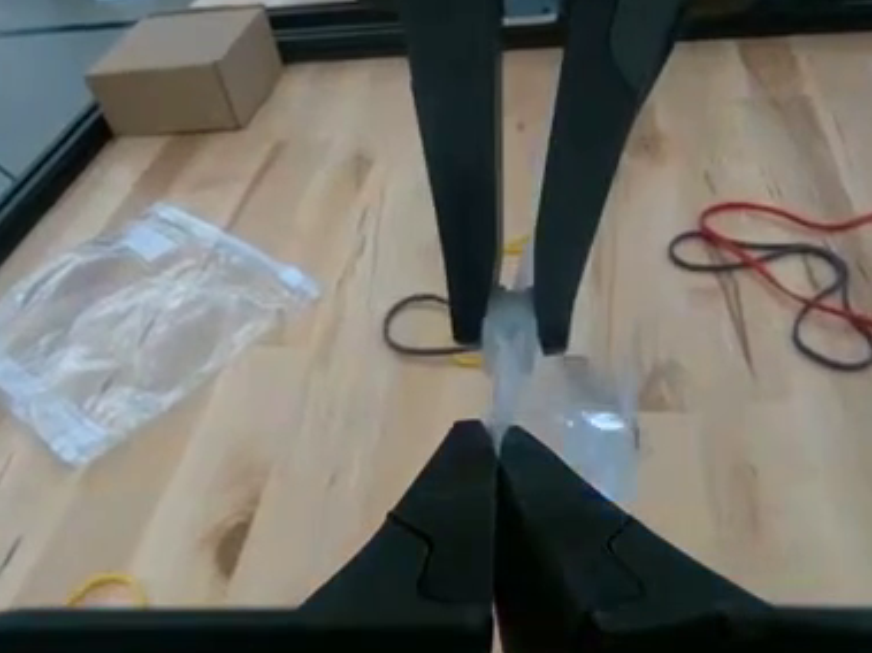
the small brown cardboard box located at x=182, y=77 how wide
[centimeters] roughly 14.0 centimeters
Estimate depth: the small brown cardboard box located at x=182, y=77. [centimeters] roughly 52.5 centimeters
